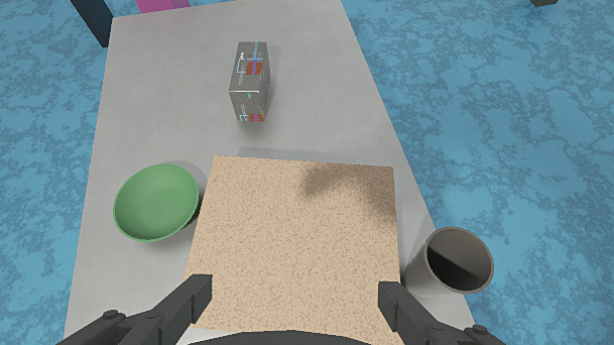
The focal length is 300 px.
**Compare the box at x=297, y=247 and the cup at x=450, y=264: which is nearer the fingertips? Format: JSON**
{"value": "box"}

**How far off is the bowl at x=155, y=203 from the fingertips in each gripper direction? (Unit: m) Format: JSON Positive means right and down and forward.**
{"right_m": -0.218, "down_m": -0.012, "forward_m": 0.306}

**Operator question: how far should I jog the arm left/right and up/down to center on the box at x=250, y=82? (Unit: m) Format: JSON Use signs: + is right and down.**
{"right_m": -0.075, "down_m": -0.203}

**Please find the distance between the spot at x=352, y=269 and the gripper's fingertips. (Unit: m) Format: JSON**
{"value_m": 0.193}

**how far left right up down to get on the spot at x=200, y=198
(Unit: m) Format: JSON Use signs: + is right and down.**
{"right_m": -0.152, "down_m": -0.020}

